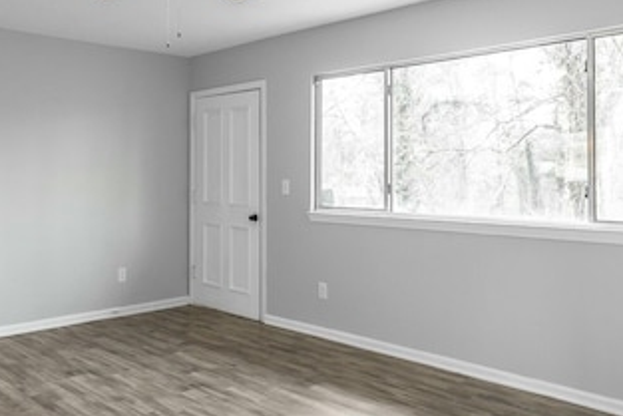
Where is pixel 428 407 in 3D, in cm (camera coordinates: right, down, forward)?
(63, 110, 346)

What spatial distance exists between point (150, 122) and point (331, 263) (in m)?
2.29

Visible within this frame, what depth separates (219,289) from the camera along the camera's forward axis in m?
5.65

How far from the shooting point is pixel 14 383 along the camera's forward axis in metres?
3.51

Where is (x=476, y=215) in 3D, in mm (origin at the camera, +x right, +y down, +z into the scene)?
(1068, 37, 4053)

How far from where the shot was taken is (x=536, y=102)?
3786mm

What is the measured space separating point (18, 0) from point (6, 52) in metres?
0.91

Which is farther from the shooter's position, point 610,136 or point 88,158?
point 88,158

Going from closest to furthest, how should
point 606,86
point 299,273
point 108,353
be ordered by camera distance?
1. point 606,86
2. point 108,353
3. point 299,273

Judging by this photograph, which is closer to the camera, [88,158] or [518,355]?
[518,355]

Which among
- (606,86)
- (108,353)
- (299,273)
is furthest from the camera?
(299,273)

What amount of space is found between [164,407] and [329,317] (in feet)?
5.99

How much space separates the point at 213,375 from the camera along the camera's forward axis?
3.83 metres

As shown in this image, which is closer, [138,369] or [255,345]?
[138,369]

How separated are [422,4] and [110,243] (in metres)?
3.39

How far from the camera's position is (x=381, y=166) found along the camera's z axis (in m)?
4.56

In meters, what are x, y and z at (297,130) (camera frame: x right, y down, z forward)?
(-0.14, -0.68, 4.95)

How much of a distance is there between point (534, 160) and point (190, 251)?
11.3 ft

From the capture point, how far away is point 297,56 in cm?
490

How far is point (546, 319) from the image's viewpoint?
12.2 ft

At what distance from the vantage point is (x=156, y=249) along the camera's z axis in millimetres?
5635

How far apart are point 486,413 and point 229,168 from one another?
309 centimetres

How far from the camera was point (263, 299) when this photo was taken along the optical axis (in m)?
5.26
